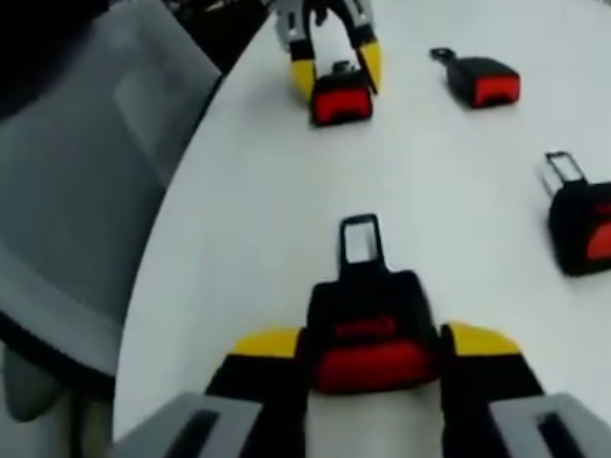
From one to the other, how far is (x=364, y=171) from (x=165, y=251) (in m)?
0.15

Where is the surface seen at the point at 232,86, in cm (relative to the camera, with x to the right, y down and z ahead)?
(-10.9, -19.2, 39.6)

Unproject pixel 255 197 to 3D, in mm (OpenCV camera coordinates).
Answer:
(-35, -21, 216)

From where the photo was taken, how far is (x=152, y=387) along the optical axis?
0.459 feet

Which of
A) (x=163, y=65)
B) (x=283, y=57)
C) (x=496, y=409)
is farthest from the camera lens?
(x=283, y=57)

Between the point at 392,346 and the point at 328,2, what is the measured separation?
12.31 inches

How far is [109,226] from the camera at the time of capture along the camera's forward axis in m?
0.21

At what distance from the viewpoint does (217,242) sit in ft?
0.65

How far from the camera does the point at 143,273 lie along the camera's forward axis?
0.20 m

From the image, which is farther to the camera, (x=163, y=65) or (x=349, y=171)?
(x=163, y=65)

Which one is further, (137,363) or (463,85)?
(463,85)

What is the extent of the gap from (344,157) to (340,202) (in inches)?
1.75

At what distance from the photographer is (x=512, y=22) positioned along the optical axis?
0.37 metres

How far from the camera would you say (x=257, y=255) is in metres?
0.18

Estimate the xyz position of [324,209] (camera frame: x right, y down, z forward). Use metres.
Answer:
(0.011, -0.012, 0.189)

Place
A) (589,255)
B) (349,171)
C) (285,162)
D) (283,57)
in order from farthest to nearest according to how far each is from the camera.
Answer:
1. (283,57)
2. (285,162)
3. (349,171)
4. (589,255)

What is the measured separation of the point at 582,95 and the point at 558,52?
141 mm

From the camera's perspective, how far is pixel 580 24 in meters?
0.34

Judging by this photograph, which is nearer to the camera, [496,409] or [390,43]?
[496,409]

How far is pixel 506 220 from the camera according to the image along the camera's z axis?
0.472 feet

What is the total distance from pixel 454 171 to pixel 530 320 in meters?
0.11

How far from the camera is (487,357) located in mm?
75
